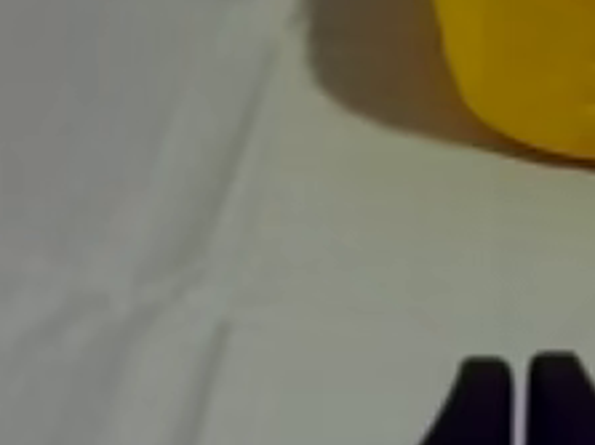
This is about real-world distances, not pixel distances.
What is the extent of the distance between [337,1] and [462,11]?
0.404ft

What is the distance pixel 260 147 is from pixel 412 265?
8.8cm

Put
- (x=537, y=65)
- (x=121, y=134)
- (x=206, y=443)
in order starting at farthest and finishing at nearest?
1. (x=121, y=134)
2. (x=537, y=65)
3. (x=206, y=443)

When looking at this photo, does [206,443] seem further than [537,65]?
No

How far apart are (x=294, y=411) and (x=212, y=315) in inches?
1.95

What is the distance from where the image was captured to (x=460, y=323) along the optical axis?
1.226 feet

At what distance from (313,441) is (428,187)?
13.6cm

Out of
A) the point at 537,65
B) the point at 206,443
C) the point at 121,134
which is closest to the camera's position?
the point at 206,443

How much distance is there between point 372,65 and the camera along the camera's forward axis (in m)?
0.485

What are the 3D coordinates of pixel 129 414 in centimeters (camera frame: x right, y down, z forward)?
(-5.6, 6.3, 33.5)

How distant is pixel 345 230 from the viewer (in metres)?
0.406

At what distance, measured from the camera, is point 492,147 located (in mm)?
451

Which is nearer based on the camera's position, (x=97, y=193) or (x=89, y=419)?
(x=89, y=419)

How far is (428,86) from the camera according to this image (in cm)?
48.0

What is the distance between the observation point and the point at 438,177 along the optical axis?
0.433 m

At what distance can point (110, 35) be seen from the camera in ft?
1.597

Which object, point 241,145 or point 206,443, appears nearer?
point 206,443

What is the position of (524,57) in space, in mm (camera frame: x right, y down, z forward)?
(91, -67, 405)

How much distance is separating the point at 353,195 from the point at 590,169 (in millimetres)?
111

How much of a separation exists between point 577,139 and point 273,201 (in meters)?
0.134

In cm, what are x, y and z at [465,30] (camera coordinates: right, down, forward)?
(7.0, -8.1, 42.5)

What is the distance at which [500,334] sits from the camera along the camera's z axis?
37.2 centimetres

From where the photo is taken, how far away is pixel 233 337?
0.362m
